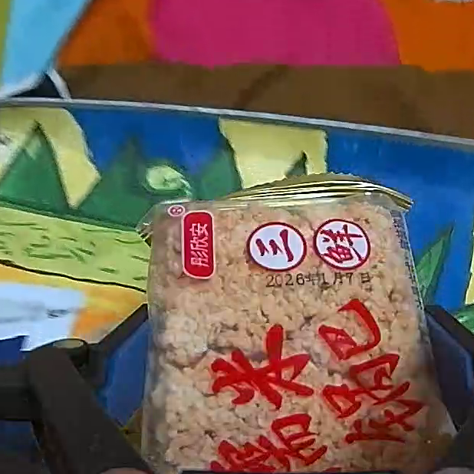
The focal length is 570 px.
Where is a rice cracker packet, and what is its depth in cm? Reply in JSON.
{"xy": [289, 330], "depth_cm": 12.5}
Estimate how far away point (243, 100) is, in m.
0.289
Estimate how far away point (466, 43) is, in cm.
35.2
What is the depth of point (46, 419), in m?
0.072
